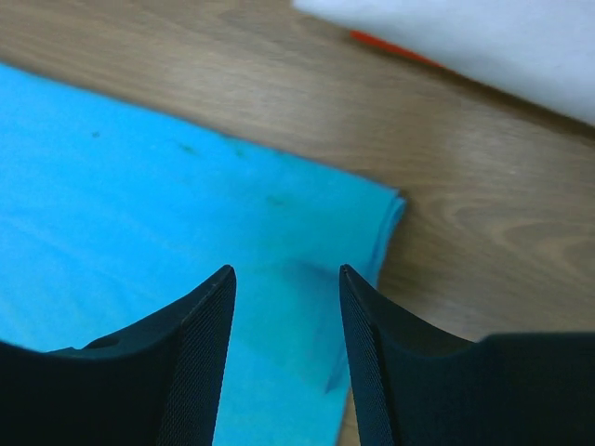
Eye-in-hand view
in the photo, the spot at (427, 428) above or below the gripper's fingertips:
below
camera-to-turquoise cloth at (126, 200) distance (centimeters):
21
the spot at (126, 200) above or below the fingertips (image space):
above
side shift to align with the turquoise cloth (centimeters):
9 to the left
